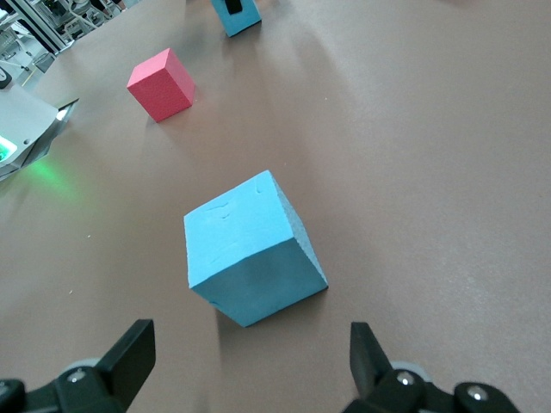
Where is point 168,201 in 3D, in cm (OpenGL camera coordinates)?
(-11.0, 0.6, -33.6)

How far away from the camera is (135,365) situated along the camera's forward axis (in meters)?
0.129

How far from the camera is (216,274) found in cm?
17.4

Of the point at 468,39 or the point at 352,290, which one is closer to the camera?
the point at 352,290

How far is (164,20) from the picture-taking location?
79.3 cm

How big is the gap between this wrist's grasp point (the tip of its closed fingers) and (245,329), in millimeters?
55

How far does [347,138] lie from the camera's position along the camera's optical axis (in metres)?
0.285

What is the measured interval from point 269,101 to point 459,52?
0.188 meters

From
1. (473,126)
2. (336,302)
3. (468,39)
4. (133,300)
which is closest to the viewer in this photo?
(336,302)

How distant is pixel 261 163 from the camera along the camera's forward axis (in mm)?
312

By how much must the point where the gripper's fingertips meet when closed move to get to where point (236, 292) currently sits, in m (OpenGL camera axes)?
(-0.013, 0.012, -0.024)

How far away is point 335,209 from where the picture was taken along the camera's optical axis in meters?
0.244

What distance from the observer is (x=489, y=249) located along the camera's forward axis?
0.602ft

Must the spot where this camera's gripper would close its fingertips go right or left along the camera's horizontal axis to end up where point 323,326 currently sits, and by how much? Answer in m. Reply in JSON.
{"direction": "right", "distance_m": 0.038}

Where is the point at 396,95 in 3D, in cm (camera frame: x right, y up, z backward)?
(10.5, 9.9, -29.2)

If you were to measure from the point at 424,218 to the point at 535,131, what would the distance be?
9.4 cm

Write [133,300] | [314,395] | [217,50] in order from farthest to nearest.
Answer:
[217,50] → [133,300] → [314,395]

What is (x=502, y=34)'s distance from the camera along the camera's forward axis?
0.285 meters

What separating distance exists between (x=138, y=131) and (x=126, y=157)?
5.7 cm

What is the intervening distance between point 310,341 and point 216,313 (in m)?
0.072

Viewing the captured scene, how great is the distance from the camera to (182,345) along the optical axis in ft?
0.743

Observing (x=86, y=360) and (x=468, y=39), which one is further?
(x=468, y=39)

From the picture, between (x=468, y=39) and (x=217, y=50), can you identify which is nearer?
(x=468, y=39)

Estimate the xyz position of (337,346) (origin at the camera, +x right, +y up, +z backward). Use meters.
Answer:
(0.033, -0.077, -0.185)

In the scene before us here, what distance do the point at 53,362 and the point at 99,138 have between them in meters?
0.351

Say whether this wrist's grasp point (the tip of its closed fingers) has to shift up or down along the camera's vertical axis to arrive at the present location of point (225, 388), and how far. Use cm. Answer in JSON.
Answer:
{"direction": "down", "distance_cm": 4.7}

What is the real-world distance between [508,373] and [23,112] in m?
0.722
